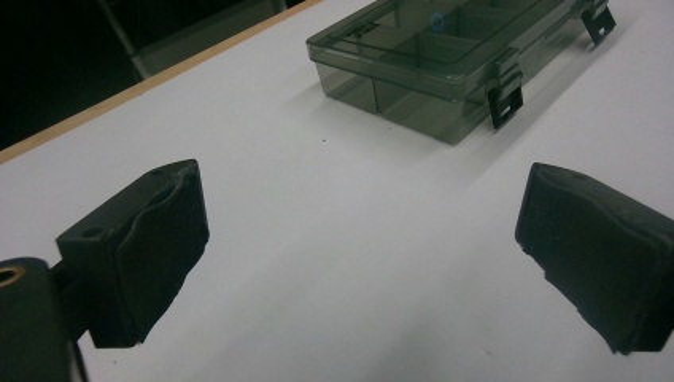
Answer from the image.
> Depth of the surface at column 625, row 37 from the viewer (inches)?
About 10.3 in
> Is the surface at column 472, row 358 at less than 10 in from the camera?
Yes
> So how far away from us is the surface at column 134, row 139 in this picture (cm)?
About 30.5 cm
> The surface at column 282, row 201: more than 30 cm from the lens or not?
No
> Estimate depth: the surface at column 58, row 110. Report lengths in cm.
About 137.7 cm
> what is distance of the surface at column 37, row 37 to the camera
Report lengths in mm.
About 1252 mm
